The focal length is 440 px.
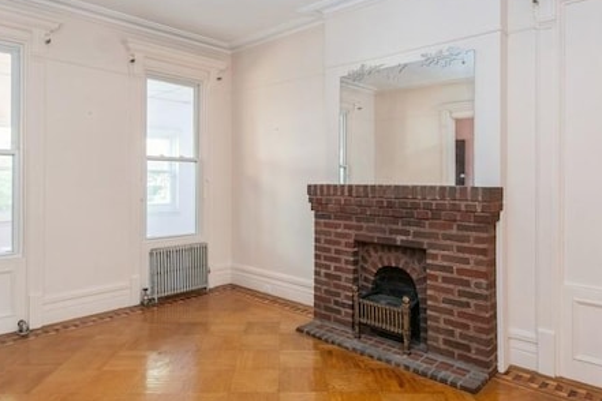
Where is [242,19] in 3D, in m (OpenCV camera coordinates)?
(-0.58, -1.78, 4.23)

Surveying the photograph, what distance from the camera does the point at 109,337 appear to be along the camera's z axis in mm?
3577

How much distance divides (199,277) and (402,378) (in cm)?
267

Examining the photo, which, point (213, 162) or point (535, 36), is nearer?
point (535, 36)

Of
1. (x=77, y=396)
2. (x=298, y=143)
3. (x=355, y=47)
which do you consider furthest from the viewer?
(x=298, y=143)

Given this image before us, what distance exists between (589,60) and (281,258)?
318 centimetres

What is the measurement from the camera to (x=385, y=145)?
3.57m

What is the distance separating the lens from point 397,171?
137 inches

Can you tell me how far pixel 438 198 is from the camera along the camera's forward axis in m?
3.07

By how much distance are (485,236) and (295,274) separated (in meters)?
2.16

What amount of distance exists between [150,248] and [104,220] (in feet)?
1.92

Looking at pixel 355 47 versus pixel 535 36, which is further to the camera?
pixel 355 47

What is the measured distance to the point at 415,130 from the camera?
3.37 meters

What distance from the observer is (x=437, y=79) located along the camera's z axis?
3251 mm

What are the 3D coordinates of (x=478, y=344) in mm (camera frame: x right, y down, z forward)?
(1176, 952, 2980)

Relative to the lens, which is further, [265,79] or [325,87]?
[265,79]

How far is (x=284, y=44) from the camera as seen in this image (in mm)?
4548

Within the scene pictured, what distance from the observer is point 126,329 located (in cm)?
376

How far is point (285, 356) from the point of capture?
10.7ft

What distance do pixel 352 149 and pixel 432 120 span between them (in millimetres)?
769

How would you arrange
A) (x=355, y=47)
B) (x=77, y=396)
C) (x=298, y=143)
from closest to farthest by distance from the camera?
(x=77, y=396)
(x=355, y=47)
(x=298, y=143)

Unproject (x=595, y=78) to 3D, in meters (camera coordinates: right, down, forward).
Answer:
(1.83, -0.76, 2.74)

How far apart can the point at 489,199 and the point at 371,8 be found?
1.85 meters
